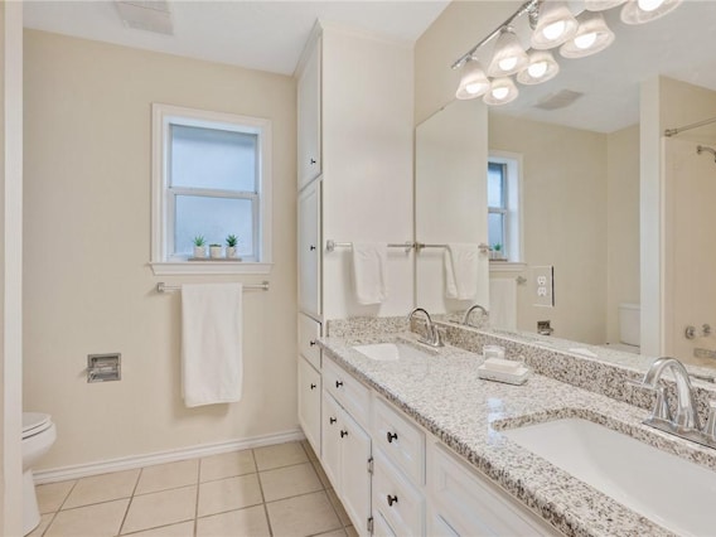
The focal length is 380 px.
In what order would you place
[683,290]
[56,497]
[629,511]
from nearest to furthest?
[629,511] → [683,290] → [56,497]

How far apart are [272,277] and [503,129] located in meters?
1.73

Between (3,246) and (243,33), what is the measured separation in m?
1.96

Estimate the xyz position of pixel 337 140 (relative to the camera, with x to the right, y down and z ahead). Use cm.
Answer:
(-12, -73, 215)

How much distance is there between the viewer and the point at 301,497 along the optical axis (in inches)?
80.3

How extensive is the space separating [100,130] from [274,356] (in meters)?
1.78

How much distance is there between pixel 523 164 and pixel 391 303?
1.07 metres

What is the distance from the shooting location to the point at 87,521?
189 cm

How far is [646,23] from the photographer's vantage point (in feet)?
3.62

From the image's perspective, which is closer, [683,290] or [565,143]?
[683,290]

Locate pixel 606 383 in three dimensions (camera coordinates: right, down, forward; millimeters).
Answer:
(751, 348, 1129)

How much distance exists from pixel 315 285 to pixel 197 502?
1.30 metres

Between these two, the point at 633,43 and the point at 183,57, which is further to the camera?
the point at 183,57

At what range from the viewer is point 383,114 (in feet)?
7.46

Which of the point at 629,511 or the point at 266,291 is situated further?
the point at 266,291

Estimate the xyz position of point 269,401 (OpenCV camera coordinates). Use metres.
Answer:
(-0.62, 0.93, 2.67)

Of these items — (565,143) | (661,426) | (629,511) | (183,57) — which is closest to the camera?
(629,511)

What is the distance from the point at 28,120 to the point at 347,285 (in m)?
2.03

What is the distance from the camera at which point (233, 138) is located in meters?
2.73

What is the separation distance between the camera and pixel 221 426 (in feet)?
8.40

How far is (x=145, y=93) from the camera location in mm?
2414

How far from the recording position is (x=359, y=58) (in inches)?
87.3

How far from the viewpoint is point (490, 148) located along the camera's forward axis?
1754 millimetres
